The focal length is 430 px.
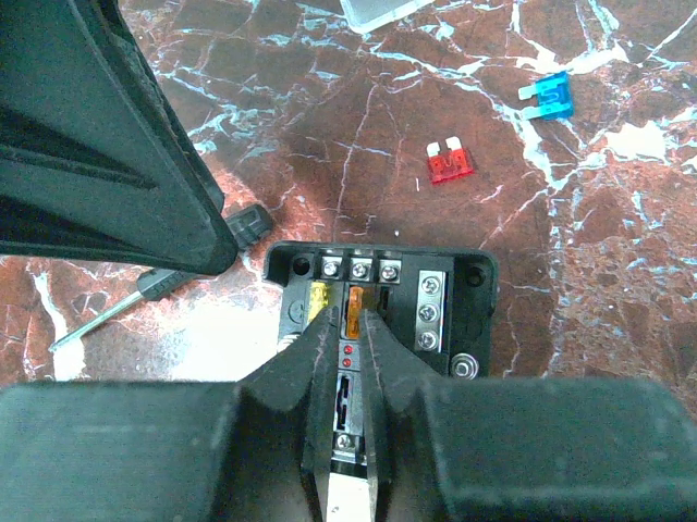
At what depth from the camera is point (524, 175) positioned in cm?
17.9

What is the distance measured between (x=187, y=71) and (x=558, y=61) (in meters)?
0.19

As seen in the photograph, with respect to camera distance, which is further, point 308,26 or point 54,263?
point 54,263

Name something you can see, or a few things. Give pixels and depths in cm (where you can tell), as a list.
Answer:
- black fuse box [479,284]: 16.4 cm
- clear lid [382,10]
- orange fuse [355,309]

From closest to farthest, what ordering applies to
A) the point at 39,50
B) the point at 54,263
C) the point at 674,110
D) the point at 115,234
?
the point at 39,50 → the point at 115,234 → the point at 674,110 → the point at 54,263

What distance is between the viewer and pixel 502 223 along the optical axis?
0.18m

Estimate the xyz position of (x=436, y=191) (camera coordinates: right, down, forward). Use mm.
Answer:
(37, -32, 187)

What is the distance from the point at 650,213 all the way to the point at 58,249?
200 millimetres

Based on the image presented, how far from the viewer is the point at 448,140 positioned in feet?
0.62

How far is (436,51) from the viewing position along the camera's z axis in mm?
196

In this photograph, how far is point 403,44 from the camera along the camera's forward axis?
20.1 centimetres

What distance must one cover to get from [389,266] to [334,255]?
0.075 ft

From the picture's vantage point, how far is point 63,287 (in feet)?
0.77

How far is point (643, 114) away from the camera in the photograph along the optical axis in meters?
0.17

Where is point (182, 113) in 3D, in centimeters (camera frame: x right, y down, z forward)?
(-9.2, -8.2, 23.0)

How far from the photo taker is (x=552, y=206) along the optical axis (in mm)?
174

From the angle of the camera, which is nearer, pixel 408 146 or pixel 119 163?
pixel 119 163
